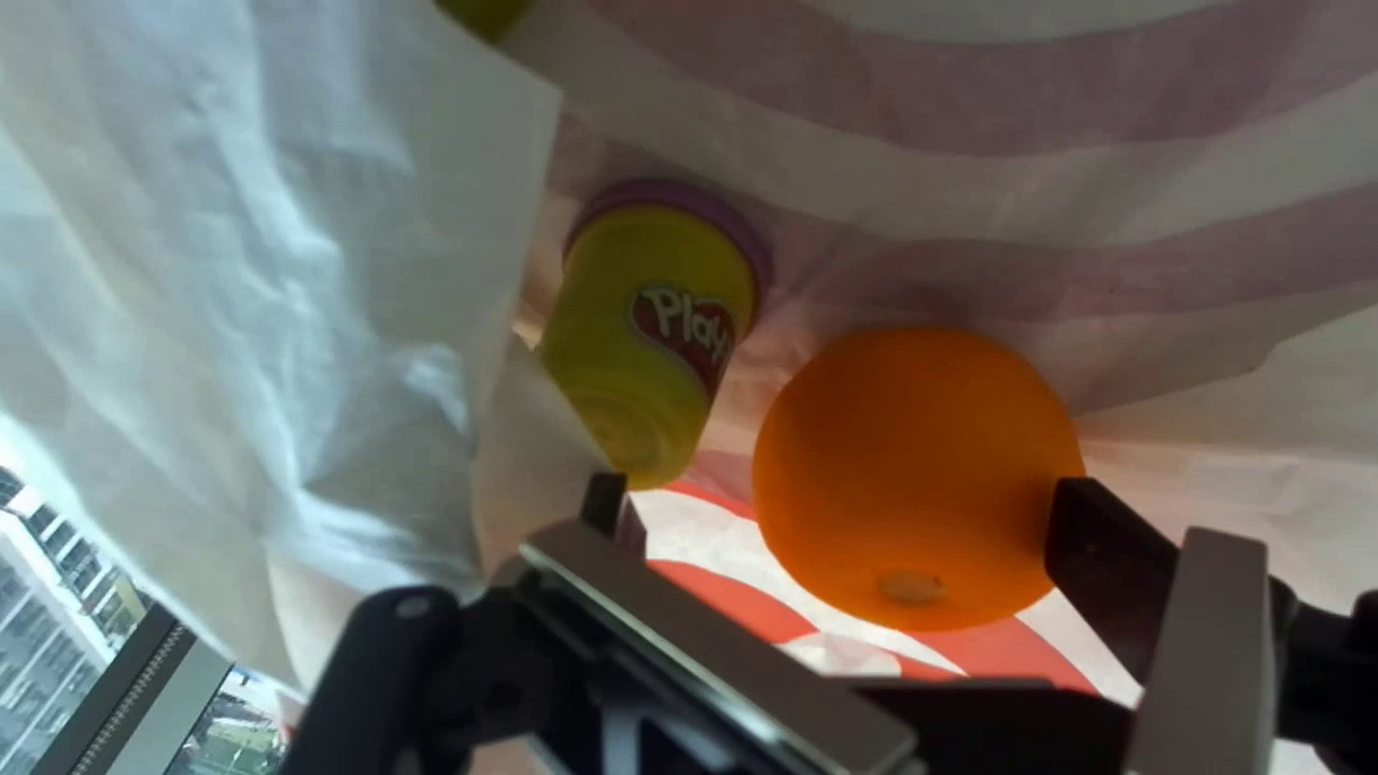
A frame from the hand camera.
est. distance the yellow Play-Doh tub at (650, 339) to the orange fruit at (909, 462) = 0.057 metres
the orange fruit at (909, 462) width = 0.062 metres
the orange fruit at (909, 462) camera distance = 0.157 metres
